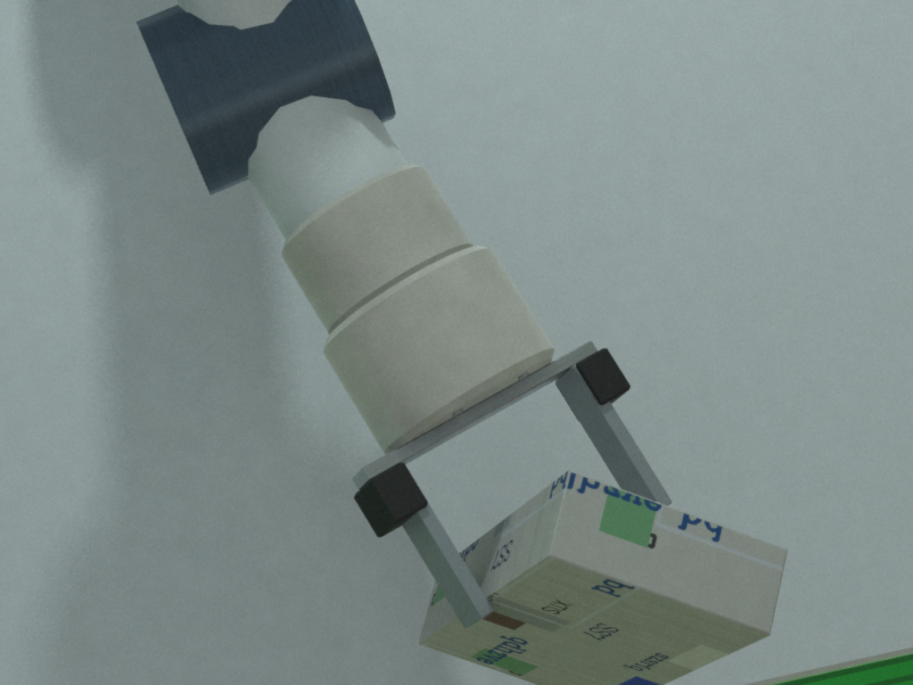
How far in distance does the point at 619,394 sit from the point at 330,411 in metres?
0.19

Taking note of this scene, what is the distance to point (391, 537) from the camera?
1079 millimetres

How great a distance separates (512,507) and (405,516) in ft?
0.58

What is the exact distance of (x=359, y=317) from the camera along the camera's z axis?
91.9cm

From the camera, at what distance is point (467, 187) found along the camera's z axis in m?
1.12

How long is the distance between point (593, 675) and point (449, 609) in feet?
0.23

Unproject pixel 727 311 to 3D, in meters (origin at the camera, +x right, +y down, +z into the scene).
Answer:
(0.132, -0.015, 1.102)

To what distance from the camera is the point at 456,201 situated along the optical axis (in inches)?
43.91

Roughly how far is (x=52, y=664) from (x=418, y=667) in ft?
0.57

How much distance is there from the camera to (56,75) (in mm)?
1132

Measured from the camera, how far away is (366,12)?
1137 millimetres

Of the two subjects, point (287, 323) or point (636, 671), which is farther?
point (287, 323)

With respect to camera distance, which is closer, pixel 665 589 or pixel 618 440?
pixel 665 589

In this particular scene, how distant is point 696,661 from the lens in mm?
918

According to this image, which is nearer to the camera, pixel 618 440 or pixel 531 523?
pixel 531 523

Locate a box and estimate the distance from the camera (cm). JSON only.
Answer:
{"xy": [609, 590], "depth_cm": 86.4}

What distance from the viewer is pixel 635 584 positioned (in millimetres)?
853

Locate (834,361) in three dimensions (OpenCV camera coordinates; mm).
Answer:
(183, 9, 1096)
